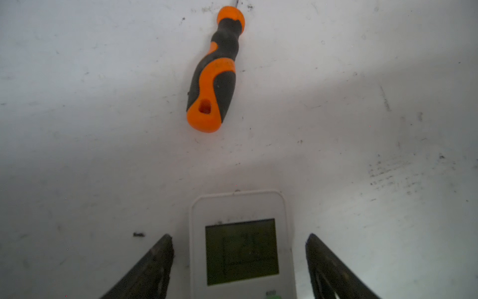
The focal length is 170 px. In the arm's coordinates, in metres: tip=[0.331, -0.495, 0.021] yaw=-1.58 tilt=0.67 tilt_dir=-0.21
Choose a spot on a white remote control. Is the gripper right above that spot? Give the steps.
White remote control: at (241, 256)
Going straight down, the gripper lands at: (236, 243)
Offset right in the picture ≈ 0.002 m
Offset up in the picture ≈ -0.004 m
Picture right, in the arm's axes = (cos(yaw), sin(yaw)) = (cos(-1.58), sin(-1.58)) = (-0.009, -1.000)
Picture up, in the arm's axes = (-sin(yaw), cos(yaw)) = (1.000, -0.009)
Move = offset right × picture right + offset up × picture up = 0.002 × (-0.009, -1.000) + (-0.004) × (1.000, -0.009) = (-0.004, -0.002) m
Target = tip + move = (0.331, -0.495) + (-0.004, -0.002) = (0.327, -0.497) m
Distance to move = √((-0.004)² + (-0.002)²) = 0.004 m
Lined up (within 0.02 m)? 0.004 < 0.02, so yes
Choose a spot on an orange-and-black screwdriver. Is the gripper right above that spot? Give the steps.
Orange-and-black screwdriver: at (213, 75)
Going straight down, the gripper lands at: (236, 243)
Offset right in the picture ≈ -0.015 m
Offset up in the picture ≈ 0.085 m
Picture right, in the arm's axes = (cos(yaw), sin(yaw)) = (cos(-1.58), sin(-1.58)) = (-0.009, -1.000)
Picture up, in the arm's axes = (-sin(yaw), cos(yaw)) = (1.000, -0.009)
Move = offset right × picture right + offset up × picture up = -0.015 × (-0.009, -1.000) + 0.085 × (1.000, -0.009) = (0.085, 0.014) m
Target = tip + move = (0.331, -0.495) + (0.085, 0.014) = (0.416, -0.481) m
Distance to move = √(0.085² + 0.014²) = 0.086 m
Lined up (within 0.02 m)? 0.086 ≥ 0.02, so no
